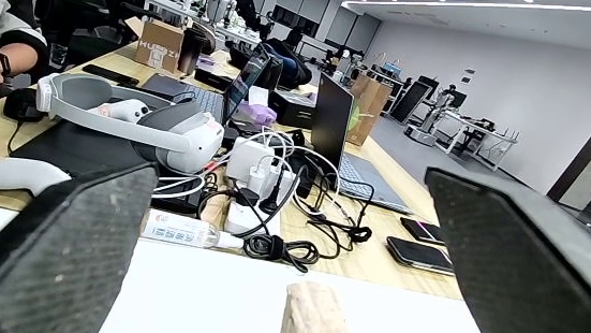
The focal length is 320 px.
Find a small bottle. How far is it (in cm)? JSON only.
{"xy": [171, 228], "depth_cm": 42.7}
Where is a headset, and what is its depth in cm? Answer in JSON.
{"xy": [178, 136], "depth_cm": 50.5}
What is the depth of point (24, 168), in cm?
40.3
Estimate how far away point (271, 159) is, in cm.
60.0
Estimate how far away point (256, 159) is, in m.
0.589
